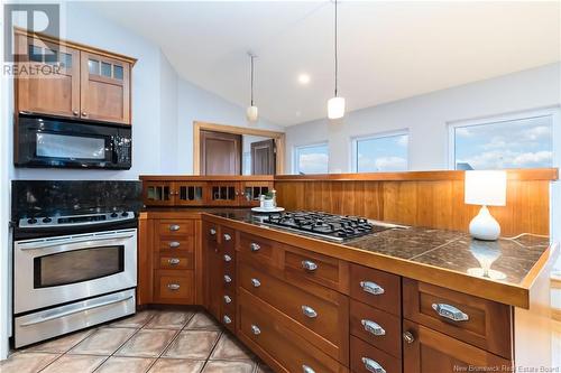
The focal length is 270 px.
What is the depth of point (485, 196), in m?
1.277
